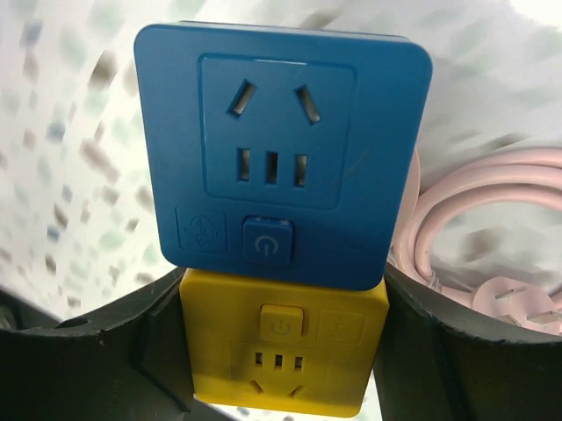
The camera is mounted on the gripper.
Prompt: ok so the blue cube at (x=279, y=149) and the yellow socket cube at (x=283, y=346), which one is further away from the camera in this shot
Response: The yellow socket cube is farther.

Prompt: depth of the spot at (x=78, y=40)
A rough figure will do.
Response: 0.18 metres from the camera.

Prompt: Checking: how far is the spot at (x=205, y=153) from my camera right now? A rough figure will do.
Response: 0.08 metres or so.

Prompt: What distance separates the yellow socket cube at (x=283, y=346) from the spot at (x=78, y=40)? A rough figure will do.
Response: Roughly 0.19 metres in a straight line.

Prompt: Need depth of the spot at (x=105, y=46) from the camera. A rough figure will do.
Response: 0.18 metres or so.

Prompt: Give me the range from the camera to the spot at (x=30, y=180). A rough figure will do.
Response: It's roughly 0.26 metres from the lens.

